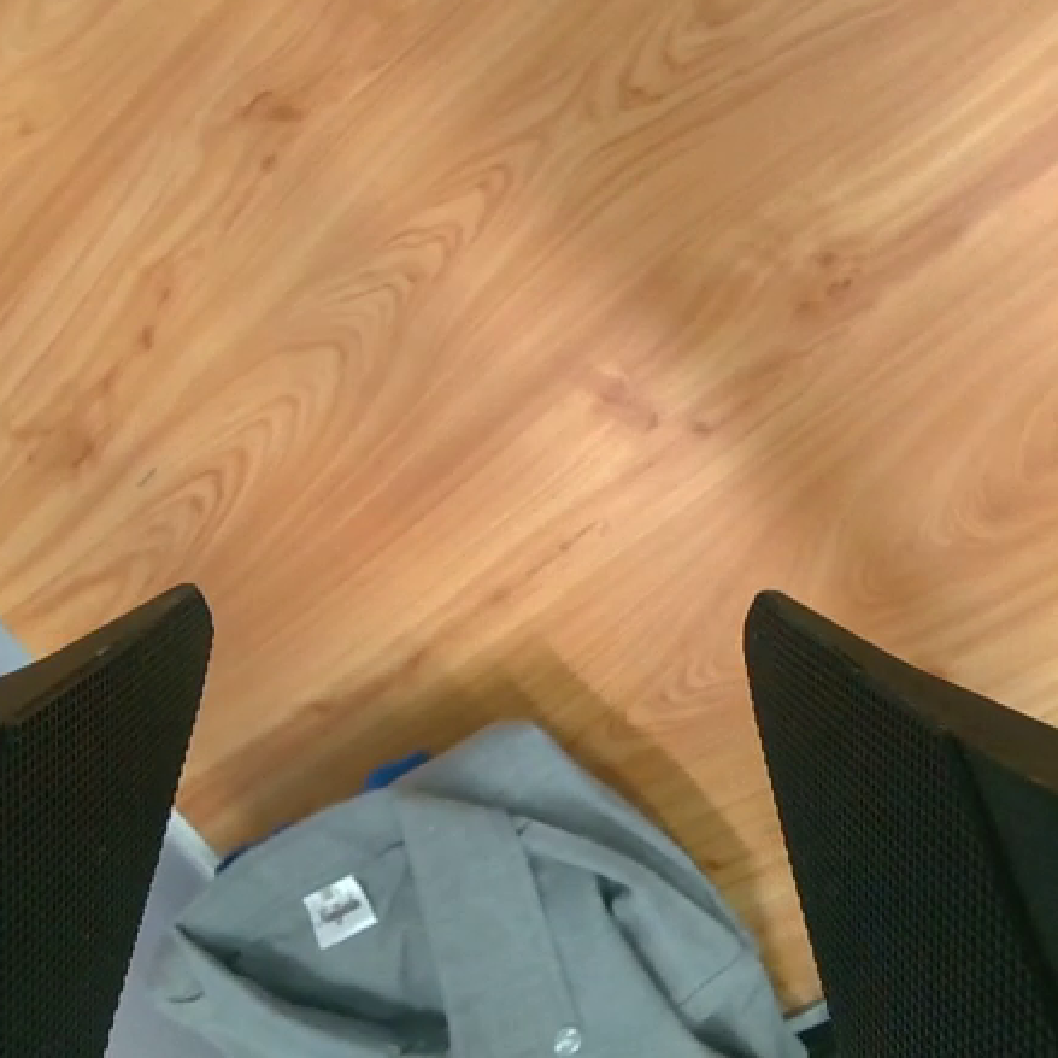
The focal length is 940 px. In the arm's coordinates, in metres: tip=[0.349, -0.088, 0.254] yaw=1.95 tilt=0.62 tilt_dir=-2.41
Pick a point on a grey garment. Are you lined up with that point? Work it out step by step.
Grey garment: pixel (548, 926)
Spot straight below the gripper: (627, 373)
Gap right in the picture ≈ -0.015 m
Gap up in the picture ≈ -0.213 m
Picture right, in the arm's axes = (cos(yaw), sin(yaw)) = (cos(1.95), sin(1.95)) = (-0.370, 0.929)
Picture up, in the arm's axes = (-sin(yaw), cos(yaw)) = (-0.929, -0.370)
Move = gap right * picture right + gap up * picture up = -0.015 * (-0.370, 0.929) + (-0.213) * (-0.929, -0.370) = (0.203, 0.065) m
New position = tip + move = (0.349, -0.088) + (0.203, 0.065) = (0.552, -0.023) m
Length of the move = sqrt(0.203^2 + 0.065^2) = 0.213 m
Lined up (within 0.02 m)? 0.213 >= 0.02, so no
